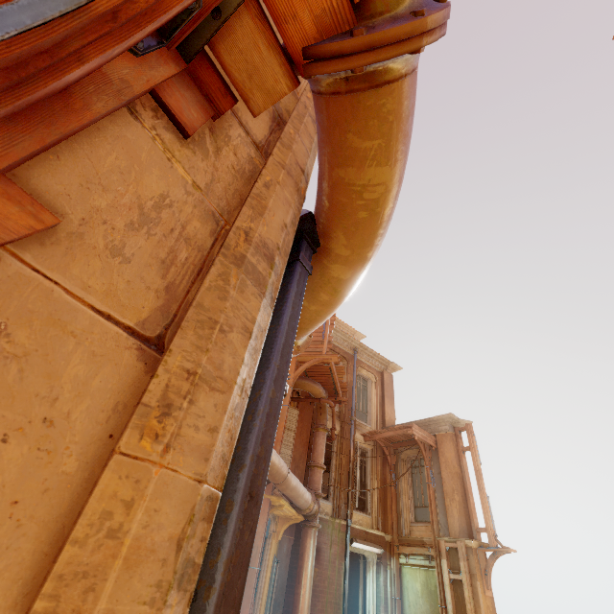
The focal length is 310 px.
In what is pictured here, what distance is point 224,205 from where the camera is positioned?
1.39m

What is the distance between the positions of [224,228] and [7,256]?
2.52ft

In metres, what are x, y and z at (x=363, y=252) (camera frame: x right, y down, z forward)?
(0.37, -0.36, 2.03)

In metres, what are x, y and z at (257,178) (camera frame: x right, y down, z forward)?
(-0.25, -0.65, 1.56)

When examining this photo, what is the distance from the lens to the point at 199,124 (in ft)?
4.40

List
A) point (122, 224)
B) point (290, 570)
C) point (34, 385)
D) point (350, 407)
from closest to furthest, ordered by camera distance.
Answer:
point (34, 385), point (122, 224), point (290, 570), point (350, 407)

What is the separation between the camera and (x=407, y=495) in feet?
45.2

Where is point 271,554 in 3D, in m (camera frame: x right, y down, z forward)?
(-1.07, 7.52, 9.34)

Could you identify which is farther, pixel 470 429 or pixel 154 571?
pixel 470 429

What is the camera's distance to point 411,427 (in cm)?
1331

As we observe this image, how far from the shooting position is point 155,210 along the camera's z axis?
106cm

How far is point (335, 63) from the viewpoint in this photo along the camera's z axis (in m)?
1.21

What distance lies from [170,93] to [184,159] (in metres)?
0.26

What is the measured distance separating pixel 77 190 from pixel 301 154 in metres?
1.55

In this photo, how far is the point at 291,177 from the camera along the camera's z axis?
185 cm

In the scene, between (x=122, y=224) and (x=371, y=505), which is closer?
(x=122, y=224)

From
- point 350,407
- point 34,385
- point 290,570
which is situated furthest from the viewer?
point 350,407

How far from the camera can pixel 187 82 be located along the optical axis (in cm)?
135

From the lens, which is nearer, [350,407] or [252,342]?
[252,342]

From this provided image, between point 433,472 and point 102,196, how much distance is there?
51.6 ft

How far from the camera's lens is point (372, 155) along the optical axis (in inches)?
60.9

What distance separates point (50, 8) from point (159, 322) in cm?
76

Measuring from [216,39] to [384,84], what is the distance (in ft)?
2.38
